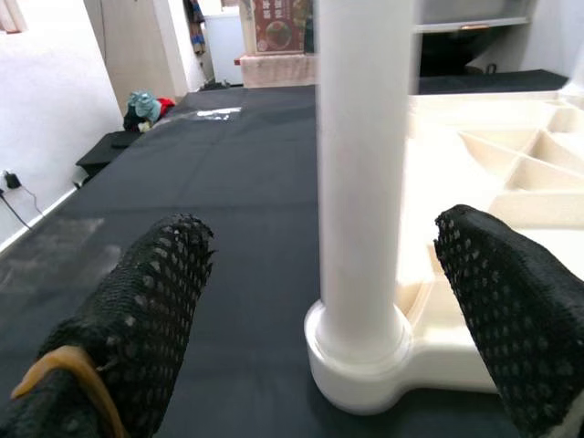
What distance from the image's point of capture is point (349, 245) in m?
0.154

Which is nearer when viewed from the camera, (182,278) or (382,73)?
(182,278)

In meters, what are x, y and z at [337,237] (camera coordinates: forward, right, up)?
(0.155, 0.018, -0.010)

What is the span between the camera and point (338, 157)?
14.0 centimetres

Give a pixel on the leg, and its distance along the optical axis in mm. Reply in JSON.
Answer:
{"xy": [359, 174], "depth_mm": 139}

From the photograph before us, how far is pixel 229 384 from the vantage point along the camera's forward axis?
0.209 m

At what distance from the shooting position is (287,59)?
3.847 feet

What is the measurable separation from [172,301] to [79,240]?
0.341m

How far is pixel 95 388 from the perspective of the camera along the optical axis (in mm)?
55

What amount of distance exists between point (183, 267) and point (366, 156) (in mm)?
82

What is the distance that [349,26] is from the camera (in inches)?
4.64

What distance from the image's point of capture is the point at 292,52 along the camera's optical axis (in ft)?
3.837

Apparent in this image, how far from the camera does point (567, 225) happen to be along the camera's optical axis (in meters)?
0.290

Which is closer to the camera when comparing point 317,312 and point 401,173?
point 401,173

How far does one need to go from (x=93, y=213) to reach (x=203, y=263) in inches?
14.56

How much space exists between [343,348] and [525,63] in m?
0.972

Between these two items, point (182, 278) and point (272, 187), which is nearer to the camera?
point (182, 278)

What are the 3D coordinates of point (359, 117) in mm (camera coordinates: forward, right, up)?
(129, 23, 33)
